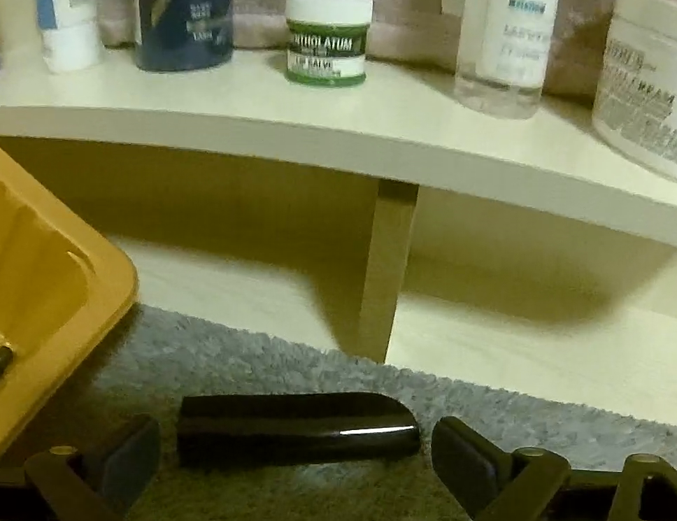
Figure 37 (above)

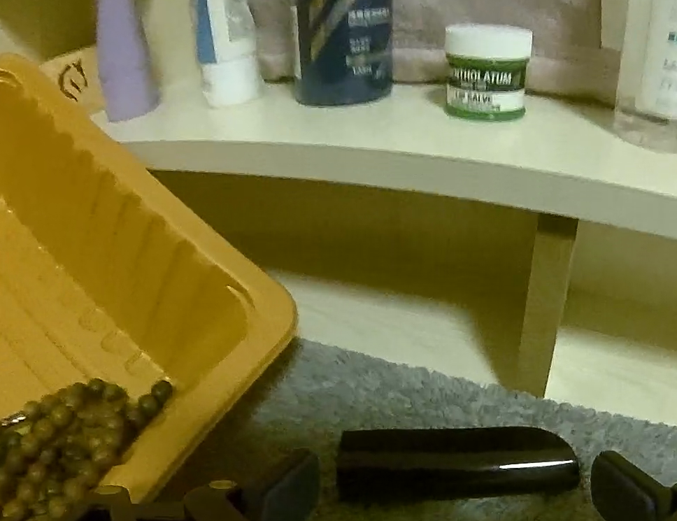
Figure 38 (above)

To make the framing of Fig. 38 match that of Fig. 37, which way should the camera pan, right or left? right
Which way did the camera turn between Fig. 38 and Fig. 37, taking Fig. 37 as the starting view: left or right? left
